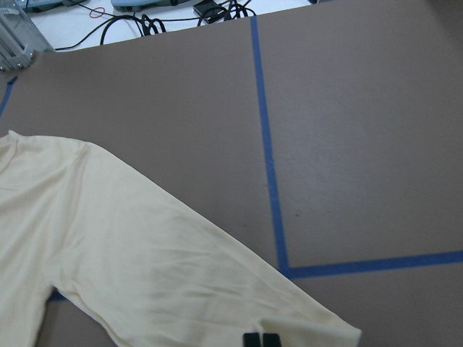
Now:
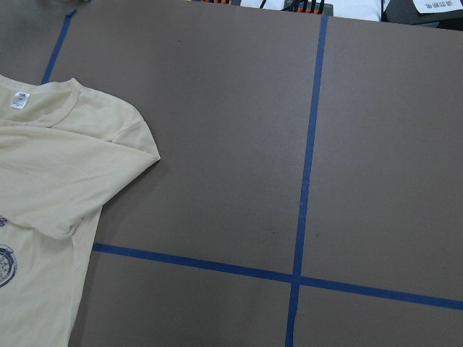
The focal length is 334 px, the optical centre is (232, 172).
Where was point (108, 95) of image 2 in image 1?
[48, 137]
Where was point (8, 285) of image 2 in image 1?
out of view
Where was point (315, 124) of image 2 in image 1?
[266, 105]
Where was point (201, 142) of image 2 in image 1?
[148, 154]
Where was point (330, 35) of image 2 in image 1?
[263, 29]
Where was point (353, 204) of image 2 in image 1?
[329, 170]
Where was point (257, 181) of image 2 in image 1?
[215, 175]
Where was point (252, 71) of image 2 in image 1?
[191, 79]
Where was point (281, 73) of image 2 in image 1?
[221, 72]
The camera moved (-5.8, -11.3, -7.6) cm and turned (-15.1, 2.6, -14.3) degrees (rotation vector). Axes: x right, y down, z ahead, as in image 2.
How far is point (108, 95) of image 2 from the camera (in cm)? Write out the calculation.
Match in image 1: (48, 137)
Lens distortion: small
Corrected for the turn = (48, 137) rotated by (15.1, -2.6, 14.3) degrees = (38, -12)
Shift in y = -12 − 95 = -107 px
Pixels from centre = -12 − 172 = -184 px
Depth = (focal length × move down − pixels from centre × move ahead) ÷ shift = (334 × (-11.3) − (-184) × (-7.6)) ÷ (-107) = (-3774.2 − 1398.4) ÷ (-107) = -5172.6 ÷ (-107) = 48.3 cm
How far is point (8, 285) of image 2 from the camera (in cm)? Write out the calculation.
Match in image 1: out of view, so can't triangulate
Estimated depth ≈ 41.0 cm
